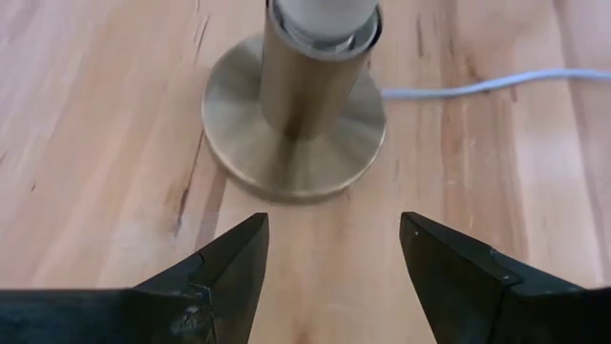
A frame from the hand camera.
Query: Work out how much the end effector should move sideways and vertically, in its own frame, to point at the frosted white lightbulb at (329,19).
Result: left 0.003 m and up 0.069 m
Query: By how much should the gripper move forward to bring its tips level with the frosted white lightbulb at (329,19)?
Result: 0.016 m
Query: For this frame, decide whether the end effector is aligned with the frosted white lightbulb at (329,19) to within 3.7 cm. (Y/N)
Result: N
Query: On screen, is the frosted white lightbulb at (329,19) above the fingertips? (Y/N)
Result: Y
